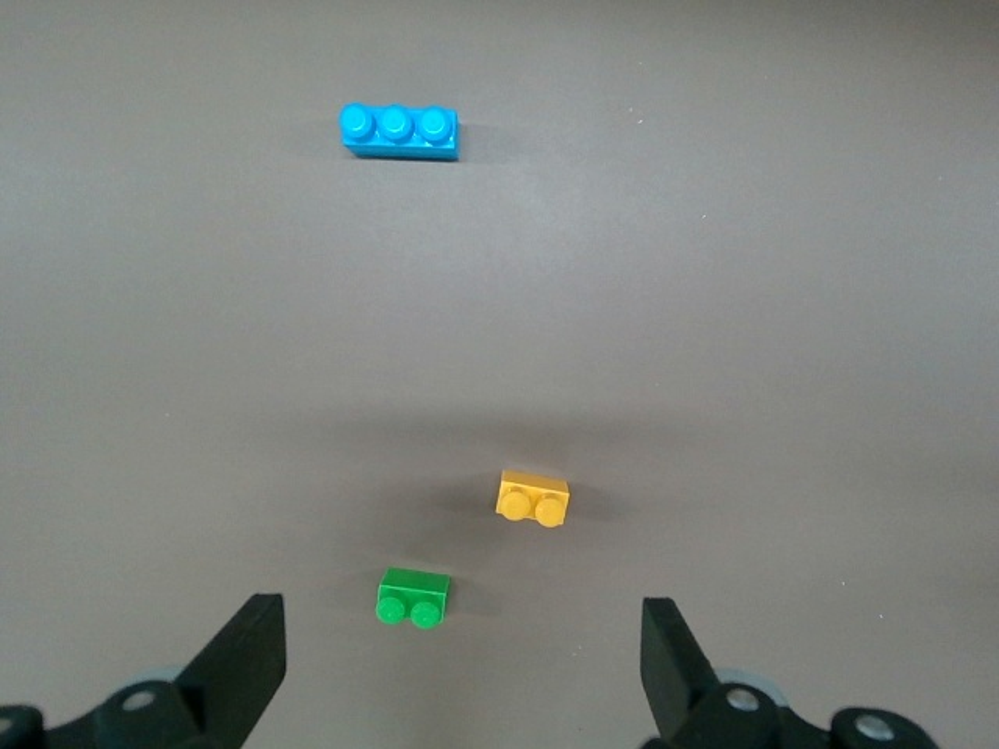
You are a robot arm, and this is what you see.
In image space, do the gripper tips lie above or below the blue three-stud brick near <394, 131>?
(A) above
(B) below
B
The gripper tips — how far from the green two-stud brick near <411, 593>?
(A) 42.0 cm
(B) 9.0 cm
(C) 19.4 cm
A
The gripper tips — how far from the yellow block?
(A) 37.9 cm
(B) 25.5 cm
A
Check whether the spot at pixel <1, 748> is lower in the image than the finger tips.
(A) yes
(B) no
A
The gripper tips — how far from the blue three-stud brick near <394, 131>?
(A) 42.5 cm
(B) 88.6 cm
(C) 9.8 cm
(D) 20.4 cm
A
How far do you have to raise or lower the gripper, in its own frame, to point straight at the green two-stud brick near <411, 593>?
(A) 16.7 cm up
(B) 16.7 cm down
B
